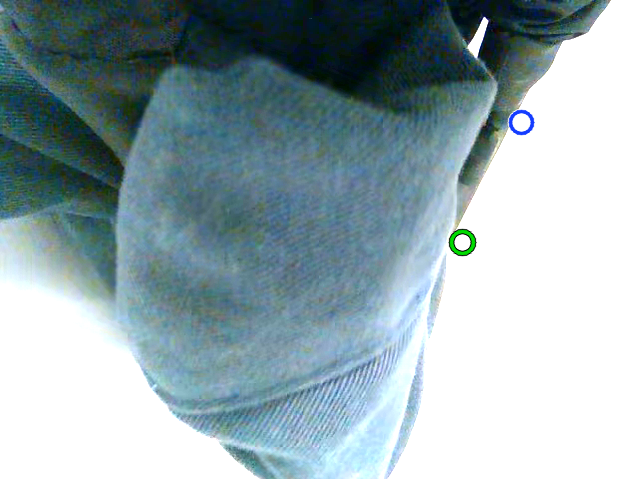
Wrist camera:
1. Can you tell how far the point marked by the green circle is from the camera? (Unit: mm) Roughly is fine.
About 597 millimeters
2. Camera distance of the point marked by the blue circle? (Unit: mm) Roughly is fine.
About 590 millimeters
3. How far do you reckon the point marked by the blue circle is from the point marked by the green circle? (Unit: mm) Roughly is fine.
About 203 millimeters
